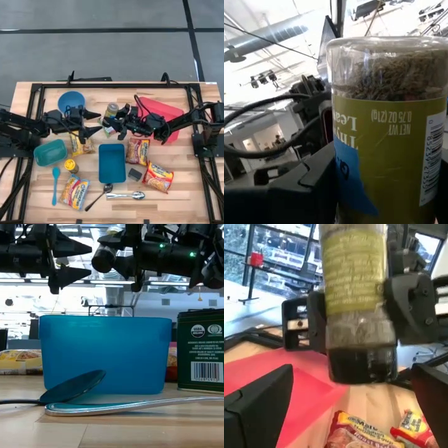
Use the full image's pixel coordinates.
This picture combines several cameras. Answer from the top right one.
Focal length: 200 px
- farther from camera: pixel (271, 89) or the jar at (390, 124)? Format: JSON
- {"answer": "pixel (271, 89)"}
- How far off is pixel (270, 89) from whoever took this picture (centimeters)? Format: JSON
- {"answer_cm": 450.9}
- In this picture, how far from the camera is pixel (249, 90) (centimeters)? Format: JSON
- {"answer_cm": 443.2}
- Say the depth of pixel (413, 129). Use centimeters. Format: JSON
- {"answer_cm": 6.0}
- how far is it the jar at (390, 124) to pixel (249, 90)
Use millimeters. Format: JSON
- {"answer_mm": 4739}
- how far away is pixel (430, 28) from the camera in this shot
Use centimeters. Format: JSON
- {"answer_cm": 458.1}
